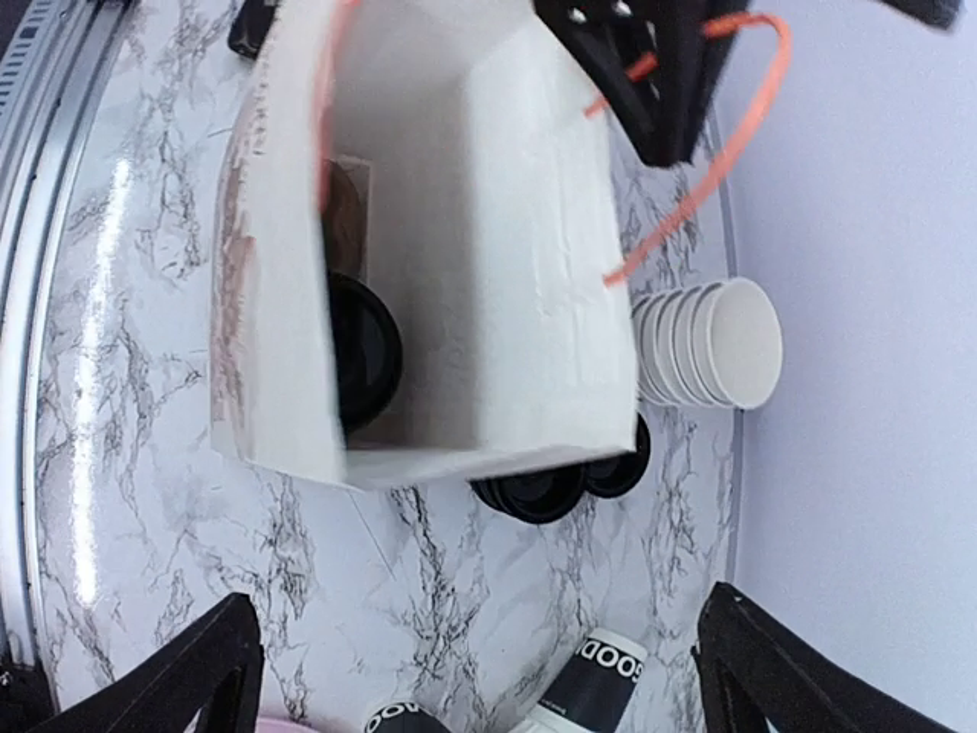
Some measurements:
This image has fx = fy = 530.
Operator: Seen from my wrist camera, is the white paper bag seen at x=477, y=217 above or below my line, and how far?
Options: up 38 mm | down 38 mm
Robot: up 38 mm
Operator: Moving forward 500 mm along where it's aimed, does the hand stay short of the white paper bag seen at x=477, y=217?
Options: No | Yes
Robot: No
